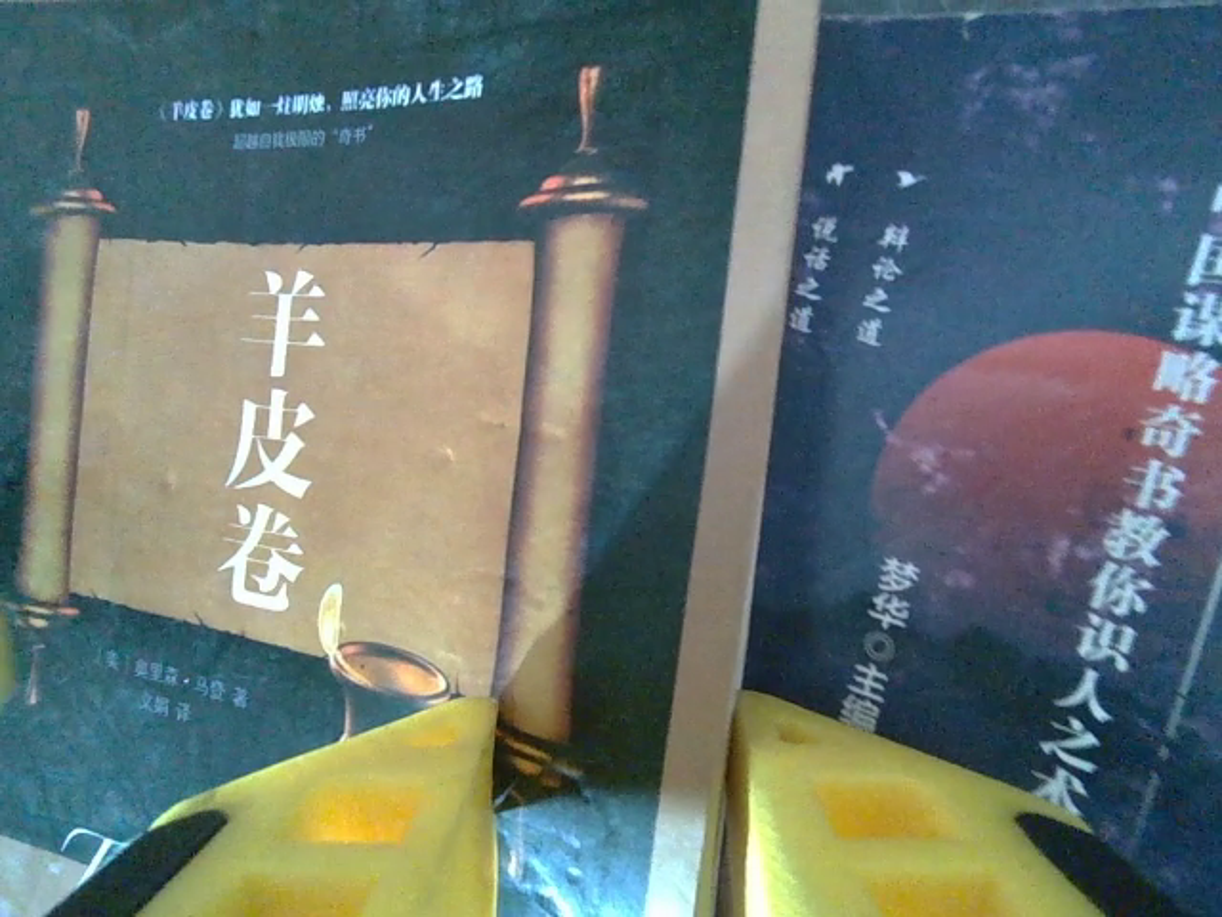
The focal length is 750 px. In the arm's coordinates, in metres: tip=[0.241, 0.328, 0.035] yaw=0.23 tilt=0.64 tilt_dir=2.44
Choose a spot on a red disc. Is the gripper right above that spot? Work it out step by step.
Red disc: pixel (1012, 476)
Going straight down, the gripper lands at: (621, 733)
Gap right in the image ~ 0.044 m
Gap up in the image ~ 0.032 m
Image right, in the arm's axes = (cos(yaw), sin(yaw)) = (cos(0.23), sin(0.23)) = (0.974, 0.228)
Image up, in the arm's axes = (-sin(yaw), cos(yaw)) = (-0.228, 0.974)
Move = gap right * image right + gap up * image up = 0.044 * (0.974, 0.228) + 0.032 * (-0.228, 0.974) = (0.036, 0.041) m
Target = tip + move = (0.241, 0.328) + (0.036, 0.041) = (0.277, 0.369) m
Length of the move = sqrt(0.036**2 + 0.041**2) = 0.055 m
Lined up (within 0.02 m)? 0.055 >= 0.02, so no
